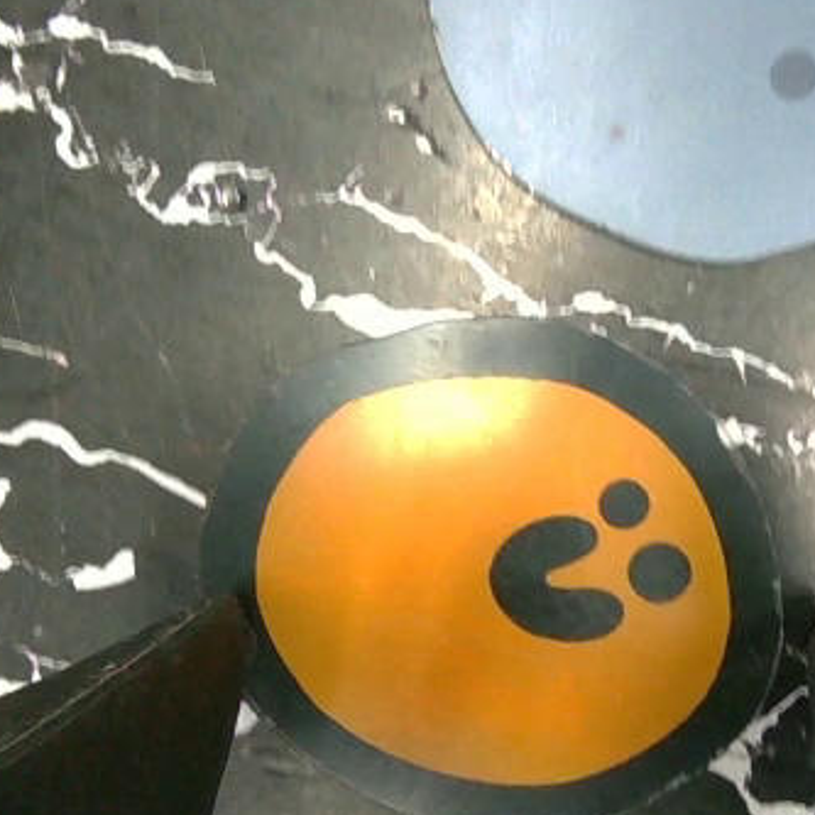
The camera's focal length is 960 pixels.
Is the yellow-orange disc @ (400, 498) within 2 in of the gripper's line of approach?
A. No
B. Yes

B

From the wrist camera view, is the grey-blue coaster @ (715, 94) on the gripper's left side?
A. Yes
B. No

B

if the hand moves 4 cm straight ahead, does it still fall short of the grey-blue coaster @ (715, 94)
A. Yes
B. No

A

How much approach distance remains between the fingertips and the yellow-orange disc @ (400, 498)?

1.5 cm

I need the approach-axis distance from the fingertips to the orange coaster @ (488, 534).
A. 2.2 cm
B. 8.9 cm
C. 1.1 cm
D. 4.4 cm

C

